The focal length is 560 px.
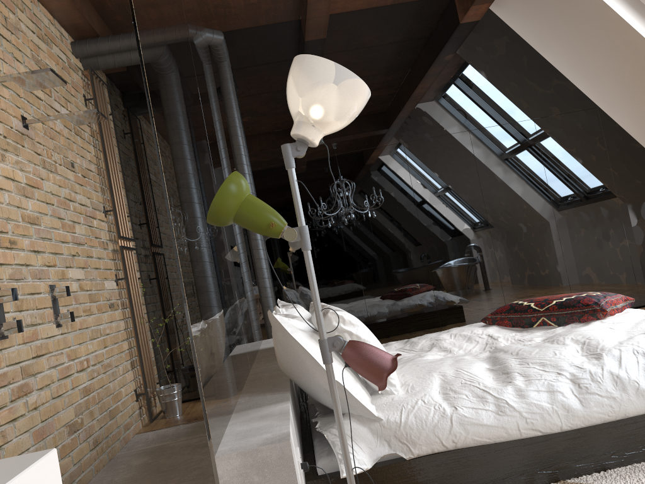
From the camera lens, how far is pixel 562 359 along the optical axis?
2.26m

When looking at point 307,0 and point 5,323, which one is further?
point 307,0

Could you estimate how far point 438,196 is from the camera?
17.7 feet

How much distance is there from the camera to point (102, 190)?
4510 mm

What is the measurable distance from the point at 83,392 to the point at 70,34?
111 inches

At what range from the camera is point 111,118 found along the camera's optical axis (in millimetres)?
4882

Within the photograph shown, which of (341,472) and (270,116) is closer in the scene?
(341,472)

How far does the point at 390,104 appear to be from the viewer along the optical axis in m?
5.41

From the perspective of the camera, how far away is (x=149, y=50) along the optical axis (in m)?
1.70

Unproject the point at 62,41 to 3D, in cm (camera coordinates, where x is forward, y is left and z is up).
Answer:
(420, 196, 150)

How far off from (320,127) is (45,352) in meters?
2.16

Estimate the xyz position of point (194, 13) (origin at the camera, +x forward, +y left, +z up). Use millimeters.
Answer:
(3729, 851, 1524)

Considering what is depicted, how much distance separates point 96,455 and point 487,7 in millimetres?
4934

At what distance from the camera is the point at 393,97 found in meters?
5.42

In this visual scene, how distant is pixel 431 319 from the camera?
530cm

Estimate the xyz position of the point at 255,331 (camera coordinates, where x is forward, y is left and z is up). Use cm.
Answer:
(373, 45, -60)

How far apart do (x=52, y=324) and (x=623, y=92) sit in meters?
5.06

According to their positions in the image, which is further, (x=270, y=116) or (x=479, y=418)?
(x=270, y=116)

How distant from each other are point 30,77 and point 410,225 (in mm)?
3577

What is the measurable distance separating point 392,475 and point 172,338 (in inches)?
139

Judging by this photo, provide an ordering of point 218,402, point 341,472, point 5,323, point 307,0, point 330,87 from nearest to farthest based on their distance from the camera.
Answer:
1. point 330,87
2. point 218,402
3. point 341,472
4. point 5,323
5. point 307,0

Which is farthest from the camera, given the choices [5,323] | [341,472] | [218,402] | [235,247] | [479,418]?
[235,247]

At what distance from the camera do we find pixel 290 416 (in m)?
1.84
